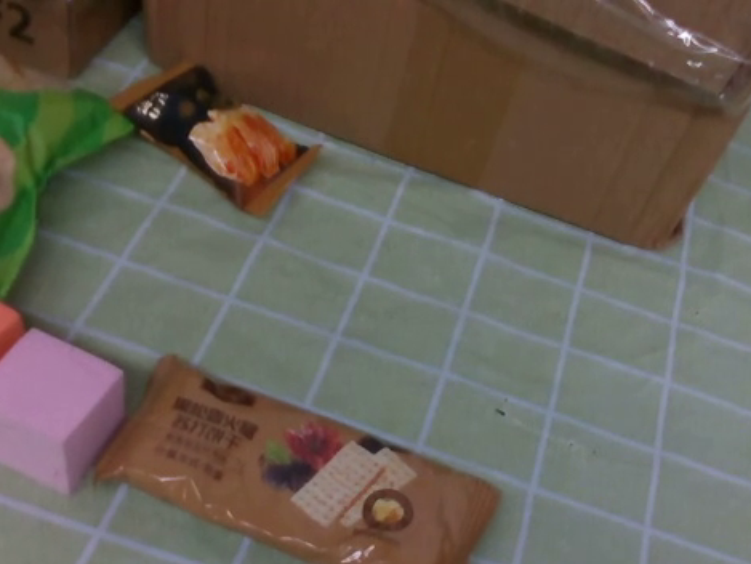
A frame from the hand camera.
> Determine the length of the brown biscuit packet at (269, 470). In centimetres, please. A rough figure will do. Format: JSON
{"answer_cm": 13}
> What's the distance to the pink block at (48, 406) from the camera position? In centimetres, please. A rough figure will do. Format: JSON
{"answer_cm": 32}
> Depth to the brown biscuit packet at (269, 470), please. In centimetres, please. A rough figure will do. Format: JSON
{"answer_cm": 35}
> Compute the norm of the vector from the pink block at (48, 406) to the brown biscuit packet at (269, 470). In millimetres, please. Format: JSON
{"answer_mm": 77}
